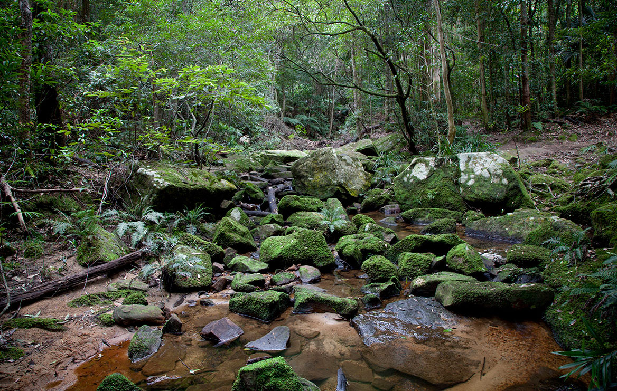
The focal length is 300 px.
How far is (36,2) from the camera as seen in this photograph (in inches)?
216

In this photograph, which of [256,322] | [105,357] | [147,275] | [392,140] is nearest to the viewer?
[105,357]

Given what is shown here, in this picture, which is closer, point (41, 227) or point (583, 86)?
point (41, 227)

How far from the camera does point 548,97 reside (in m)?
14.3

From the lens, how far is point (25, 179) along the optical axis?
4.73 metres

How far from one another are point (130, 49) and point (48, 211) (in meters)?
3.28

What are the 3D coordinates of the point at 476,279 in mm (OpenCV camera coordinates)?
(2202, 1103, 3998)

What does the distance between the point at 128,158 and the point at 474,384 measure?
6.76 m

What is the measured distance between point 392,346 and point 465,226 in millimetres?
4595

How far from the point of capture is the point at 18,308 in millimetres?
3061

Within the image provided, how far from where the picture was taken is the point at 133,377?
2465 mm

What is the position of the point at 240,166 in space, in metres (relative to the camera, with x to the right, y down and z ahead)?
(-2.44, -1.05, 10.96)

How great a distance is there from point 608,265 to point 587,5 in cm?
1663

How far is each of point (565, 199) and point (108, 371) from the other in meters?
7.78

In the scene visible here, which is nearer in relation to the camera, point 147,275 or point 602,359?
point 602,359

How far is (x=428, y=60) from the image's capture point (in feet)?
44.1

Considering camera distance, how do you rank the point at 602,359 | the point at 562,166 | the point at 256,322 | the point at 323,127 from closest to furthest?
the point at 602,359 < the point at 256,322 < the point at 562,166 < the point at 323,127

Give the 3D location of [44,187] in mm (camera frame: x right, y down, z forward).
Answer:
(-4367, -131, 5031)

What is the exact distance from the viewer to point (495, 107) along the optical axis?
14.4 meters

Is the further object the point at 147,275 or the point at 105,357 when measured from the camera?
the point at 147,275

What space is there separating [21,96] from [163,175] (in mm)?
2252

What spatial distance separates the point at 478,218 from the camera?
21.7 ft

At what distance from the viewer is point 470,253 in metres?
4.31
